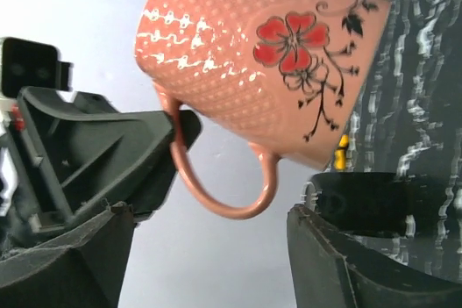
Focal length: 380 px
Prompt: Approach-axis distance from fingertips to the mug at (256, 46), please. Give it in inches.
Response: 2.0 inches along the approach axis.

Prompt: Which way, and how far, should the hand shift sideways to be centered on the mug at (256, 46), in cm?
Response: 2.0 centimetres to the right, approximately.

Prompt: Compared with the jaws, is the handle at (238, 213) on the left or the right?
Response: Easy: right.

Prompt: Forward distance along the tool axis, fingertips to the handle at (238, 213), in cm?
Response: I'd say 2.4 centimetres.

